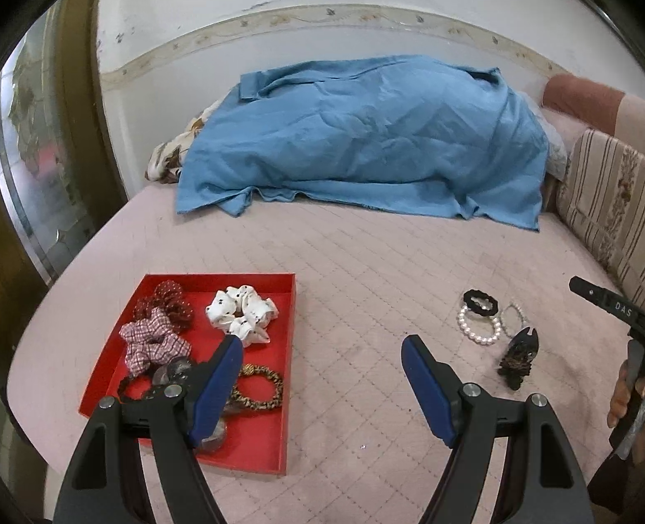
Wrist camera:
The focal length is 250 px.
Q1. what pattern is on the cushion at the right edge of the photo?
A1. vertical stripes

Q2. Does the camera see point (201, 114) from a shorter distance than point (452, 267)? Return a boolean.
A2. false

Q3. Distance of the red tray at pixel (259, 440) from the lens? Roughly is fine.
A3. Roughly 8 in.

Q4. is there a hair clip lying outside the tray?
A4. Yes, a black one is on the seat to the right, near the hair ties.

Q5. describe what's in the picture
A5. A gripper is over a pale quilted seat holding a tray of scrunchies and bracelets, with more hair ties and accessories to the right and a blue cloth draped at the back.

Q6. What depth does the camera see the blue sheet at pixel (367, 134) at? Roughly is fine.
A6. Roughly 20 in from the viewpoint.

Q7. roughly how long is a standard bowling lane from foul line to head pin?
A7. It's about 18 metres, or 60 feet.

Q8. Please compute the straight-line distance between the red tray at pixel (259, 440) and point (452, 267). Roughly is fine.
A8. That's roughly 15 in.

